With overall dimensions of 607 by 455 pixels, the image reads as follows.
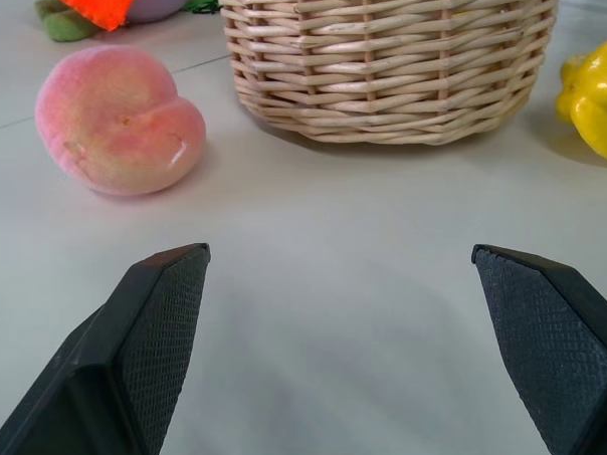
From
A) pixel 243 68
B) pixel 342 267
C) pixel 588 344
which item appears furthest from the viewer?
pixel 243 68

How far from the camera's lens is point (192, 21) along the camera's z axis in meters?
0.410

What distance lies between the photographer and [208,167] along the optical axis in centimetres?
22.4

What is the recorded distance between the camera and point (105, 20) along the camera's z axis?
35.4 centimetres

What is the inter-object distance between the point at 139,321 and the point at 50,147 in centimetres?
16.1

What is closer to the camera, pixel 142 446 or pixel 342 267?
pixel 142 446

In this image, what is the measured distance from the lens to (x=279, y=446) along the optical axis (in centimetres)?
11.7

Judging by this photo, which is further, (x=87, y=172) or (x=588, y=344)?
(x=87, y=172)

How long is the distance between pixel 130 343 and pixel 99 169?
5.90 inches

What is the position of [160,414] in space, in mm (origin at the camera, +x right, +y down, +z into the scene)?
(-26, 34, 72)

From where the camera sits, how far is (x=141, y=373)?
0.216 ft

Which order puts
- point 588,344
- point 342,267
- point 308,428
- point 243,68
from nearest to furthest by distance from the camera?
point 588,344 < point 308,428 < point 342,267 < point 243,68

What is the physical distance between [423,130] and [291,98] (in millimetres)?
72

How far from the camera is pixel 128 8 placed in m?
0.378

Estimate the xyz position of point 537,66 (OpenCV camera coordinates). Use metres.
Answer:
(0.130, -0.089, 0.217)

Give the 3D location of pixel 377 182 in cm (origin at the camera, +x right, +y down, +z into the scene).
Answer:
(3.8, -2.3, 20.6)

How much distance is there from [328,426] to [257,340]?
37mm

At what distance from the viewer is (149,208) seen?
20.2 centimetres

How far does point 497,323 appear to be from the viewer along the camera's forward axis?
92mm

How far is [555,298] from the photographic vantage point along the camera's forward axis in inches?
2.78

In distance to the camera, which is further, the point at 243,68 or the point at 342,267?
the point at 243,68

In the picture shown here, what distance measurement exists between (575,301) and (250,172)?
175mm

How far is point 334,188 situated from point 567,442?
0.501 ft
